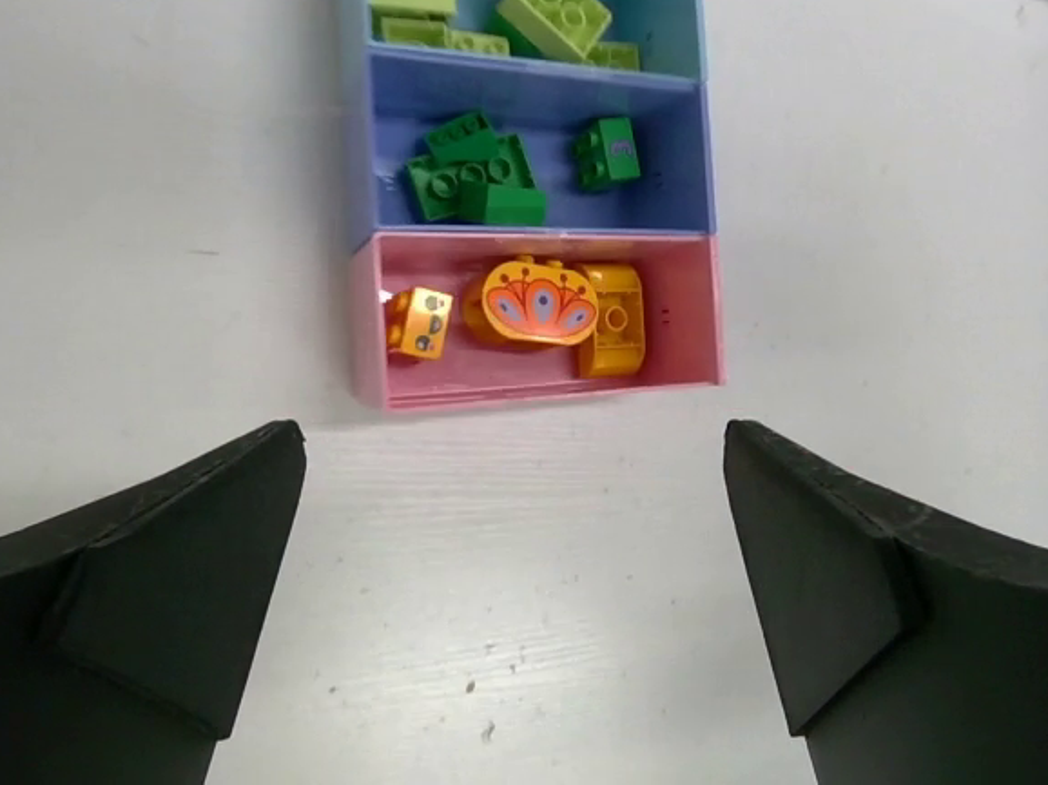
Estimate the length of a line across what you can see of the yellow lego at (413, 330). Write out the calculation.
Real size: about 3.2 cm
Edges: (409, 355), (422, 287)
Apparent size = sqrt((422 - 409)^2 + (355 - 287)^2) = 69 px
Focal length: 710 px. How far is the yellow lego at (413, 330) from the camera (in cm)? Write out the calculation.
Distance from the camera = focal length * real size / apparent size = 710 * 3.2 / 69 = 32.9 cm
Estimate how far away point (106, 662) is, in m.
0.084
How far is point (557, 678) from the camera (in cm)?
39.0
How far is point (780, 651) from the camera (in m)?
0.118
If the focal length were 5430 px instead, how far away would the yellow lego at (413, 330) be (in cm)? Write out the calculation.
Distance from the camera = focal length * real size / apparent size = 5430 * 3.2 / 69 = 251.8 cm
